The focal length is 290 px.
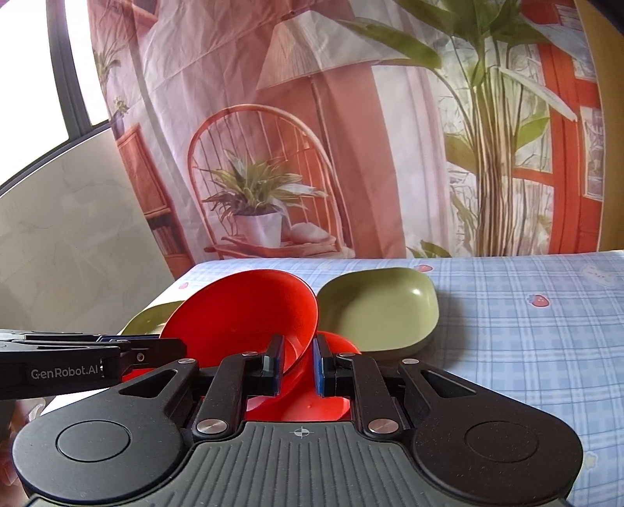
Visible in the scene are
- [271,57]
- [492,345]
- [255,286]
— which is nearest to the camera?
[255,286]

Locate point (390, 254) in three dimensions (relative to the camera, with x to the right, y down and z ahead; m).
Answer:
(0.186, -0.036, 0.571)

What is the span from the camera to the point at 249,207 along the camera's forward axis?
0.66 meters

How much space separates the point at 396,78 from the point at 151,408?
49.4cm

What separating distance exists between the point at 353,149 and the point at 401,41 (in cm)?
21.7

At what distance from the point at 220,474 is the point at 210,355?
166 mm

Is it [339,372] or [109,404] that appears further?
[339,372]

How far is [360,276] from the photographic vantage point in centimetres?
38.7

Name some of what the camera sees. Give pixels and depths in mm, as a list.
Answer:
- pale wall panel [58,233]: 837 mm
- blue checked cloth [526,332]: 242 mm

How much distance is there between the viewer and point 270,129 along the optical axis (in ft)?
1.72

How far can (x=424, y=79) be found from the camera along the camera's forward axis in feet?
1.14

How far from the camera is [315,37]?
373 millimetres

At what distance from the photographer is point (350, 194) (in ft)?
1.76

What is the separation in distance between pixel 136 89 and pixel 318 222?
2.149ft

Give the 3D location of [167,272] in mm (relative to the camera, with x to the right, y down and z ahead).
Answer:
(-535, -3, 1110)

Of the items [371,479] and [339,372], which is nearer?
[371,479]

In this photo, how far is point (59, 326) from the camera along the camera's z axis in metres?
0.90

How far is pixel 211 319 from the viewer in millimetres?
206
